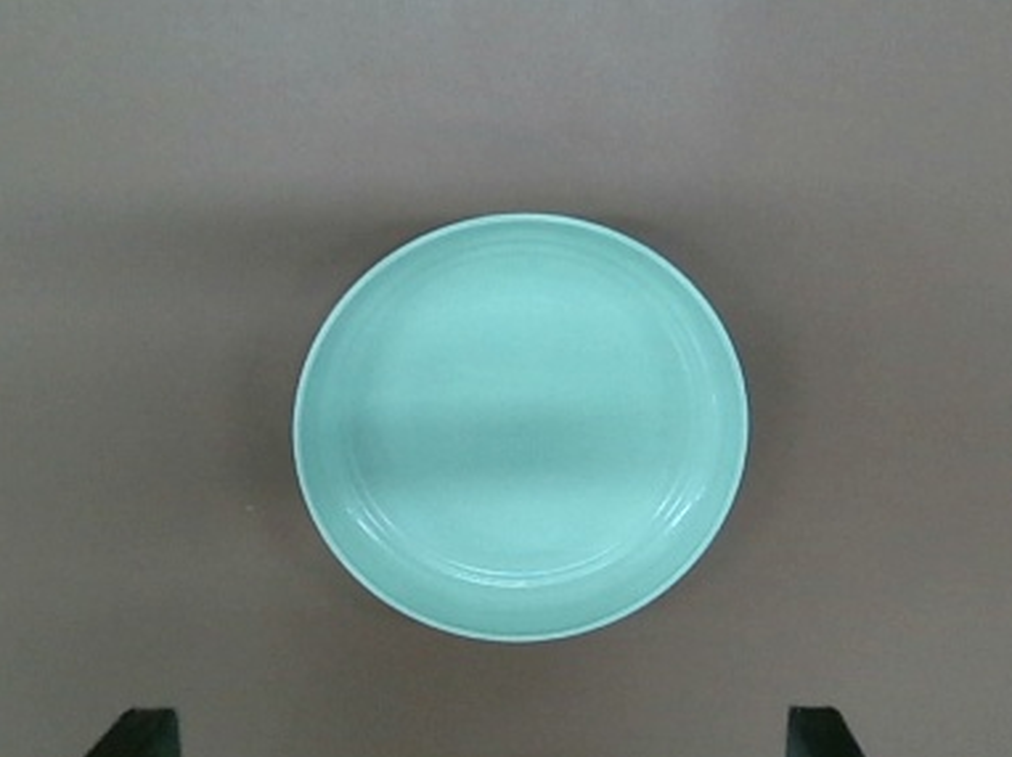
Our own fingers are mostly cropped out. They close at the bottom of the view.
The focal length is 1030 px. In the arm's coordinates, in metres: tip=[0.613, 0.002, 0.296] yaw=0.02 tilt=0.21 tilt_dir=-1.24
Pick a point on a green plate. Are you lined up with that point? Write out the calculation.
Green plate: at (520, 422)
Spot straight below the gripper: (480, 289)
Error right in the image ≈ 0.016 m
Error up in the image ≈ -0.062 m
Image right, in the arm's axes = (cos(yaw), sin(yaw)) = (cos(0.02), sin(0.02)) = (1.000, 0.020)
Image up, in the arm's axes = (-sin(yaw), cos(yaw)) = (-0.020, 1.000)
Move = error right × image right + error up × image up = 0.016 × (1.000, 0.020) + (-0.062) × (-0.020, 1.000) = (0.017, -0.062) m
Target = tip + move = (0.613, 0.002) + (0.017, -0.062) = (0.630, -0.060) m
Distance to move = √(0.017² + (-0.062)²) = 0.064 m
Lined up (within 0.02 m)? 0.064 ≥ 0.02, so no
